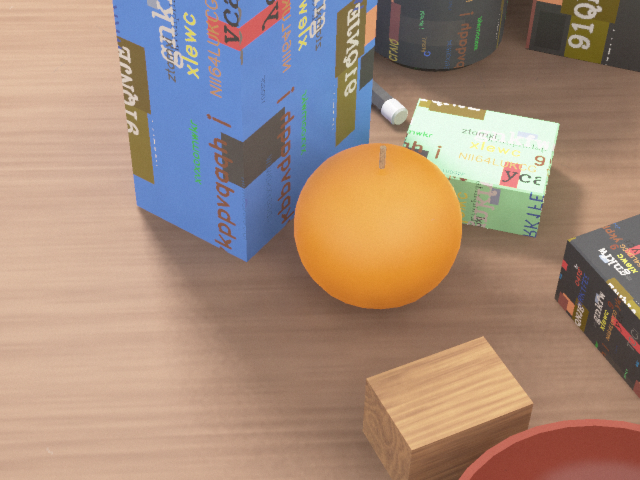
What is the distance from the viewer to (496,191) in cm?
53.1

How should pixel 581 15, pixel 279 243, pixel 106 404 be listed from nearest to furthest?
1. pixel 106 404
2. pixel 279 243
3. pixel 581 15

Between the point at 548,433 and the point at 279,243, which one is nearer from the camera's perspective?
the point at 548,433

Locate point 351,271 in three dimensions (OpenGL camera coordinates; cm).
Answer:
(1.2, -1.2, -47.4)

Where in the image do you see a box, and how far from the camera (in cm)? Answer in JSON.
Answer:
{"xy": [488, 161], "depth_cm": 54.0}

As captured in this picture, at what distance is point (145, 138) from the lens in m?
0.519

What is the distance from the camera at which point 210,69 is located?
1.530 ft

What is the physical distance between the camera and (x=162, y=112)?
0.501 m

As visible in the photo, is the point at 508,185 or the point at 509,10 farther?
the point at 509,10

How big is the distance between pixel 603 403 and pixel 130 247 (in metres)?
0.214

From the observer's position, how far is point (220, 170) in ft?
1.642

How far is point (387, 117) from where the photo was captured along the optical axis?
1.961ft

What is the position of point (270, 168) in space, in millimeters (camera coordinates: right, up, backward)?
(-21, 30, -510)

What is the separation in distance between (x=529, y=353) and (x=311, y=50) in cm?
15.4

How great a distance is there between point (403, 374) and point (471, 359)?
27 mm

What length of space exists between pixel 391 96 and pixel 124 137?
0.134 m

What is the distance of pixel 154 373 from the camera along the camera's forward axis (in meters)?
0.483

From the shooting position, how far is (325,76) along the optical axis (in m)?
0.518
